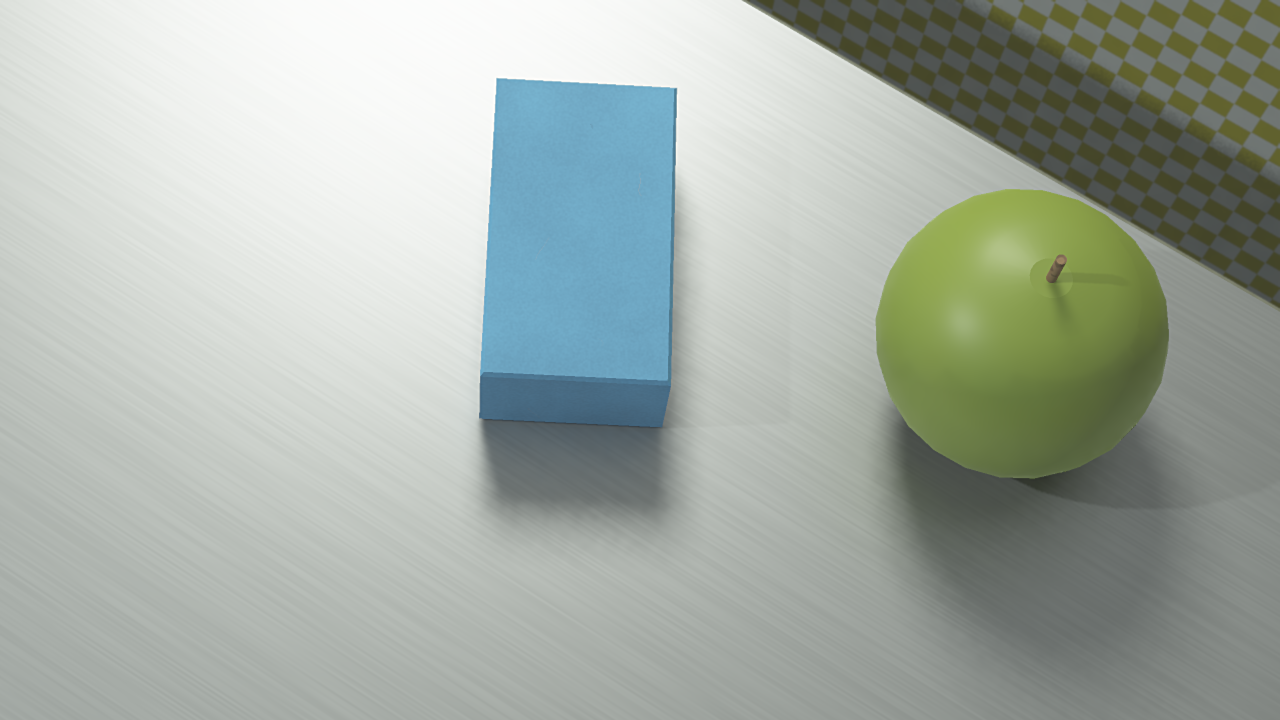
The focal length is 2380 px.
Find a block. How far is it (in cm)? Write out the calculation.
Location: (580, 254)
Edge pixels: (573, 422), (589, 83)
Span in pixels = √((589 − 573)² + (422 − 83)²) = 339 px
Actual span ≈ 8.4 cm
Distance from the camera = focal length × actual span ÷ span in pixels = 2380 × 8.4 ÷ 339 = 59.0 cm
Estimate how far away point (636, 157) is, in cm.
58.6
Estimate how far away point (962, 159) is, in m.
0.62
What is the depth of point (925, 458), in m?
0.59
